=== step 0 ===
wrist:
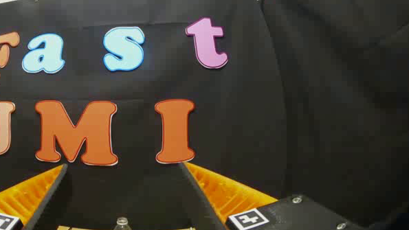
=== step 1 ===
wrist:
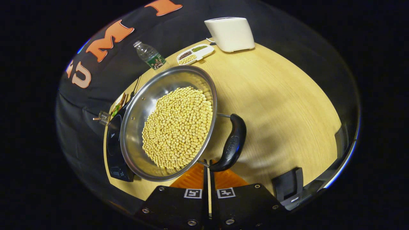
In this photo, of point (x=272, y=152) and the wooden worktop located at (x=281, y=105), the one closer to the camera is point (x=272, y=152).
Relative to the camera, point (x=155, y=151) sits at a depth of 0.198 metres.
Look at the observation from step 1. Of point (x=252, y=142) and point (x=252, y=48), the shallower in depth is point (x=252, y=142).
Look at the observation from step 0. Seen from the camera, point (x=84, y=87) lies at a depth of 0.821 metres.
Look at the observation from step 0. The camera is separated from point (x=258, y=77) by 1.092 metres.
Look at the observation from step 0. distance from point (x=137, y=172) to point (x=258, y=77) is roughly 0.758 metres
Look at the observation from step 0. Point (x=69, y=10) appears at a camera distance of 0.770 metres.
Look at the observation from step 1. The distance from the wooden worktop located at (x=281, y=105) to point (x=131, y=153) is 0.346 metres.
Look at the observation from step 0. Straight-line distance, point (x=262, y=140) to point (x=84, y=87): 0.860 metres.
